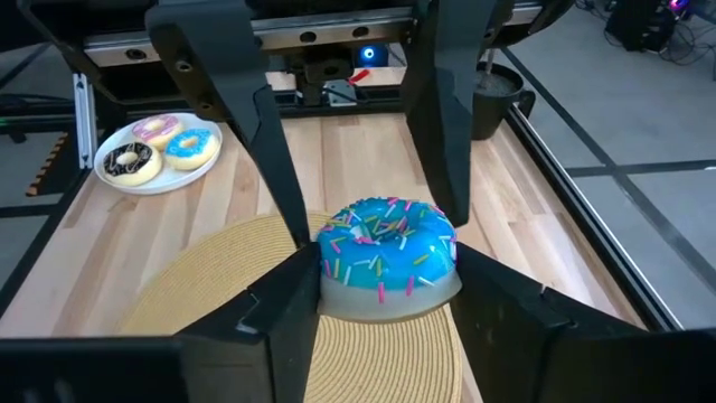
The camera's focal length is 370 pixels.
Estimate the blue-iced donut at pixel (x=414, y=263)'s real width, not how big it looks in the image.
1: 1.3 inches
2: 4.4 inches
3: 2.4 inches
4: 0.7 inches
-> 1
distance from camera to the blue-iced donut at pixel (x=414, y=263)?
1: 6.6 inches
2: 3.4 inches
3: 0.9 inches
4: 1.7 inches
-> 2
The blue-iced donut at pixel (x=414, y=263) and the white plate at pixel (x=172, y=178): distance?
1: 10.6 inches
2: 21.8 inches
-> 2
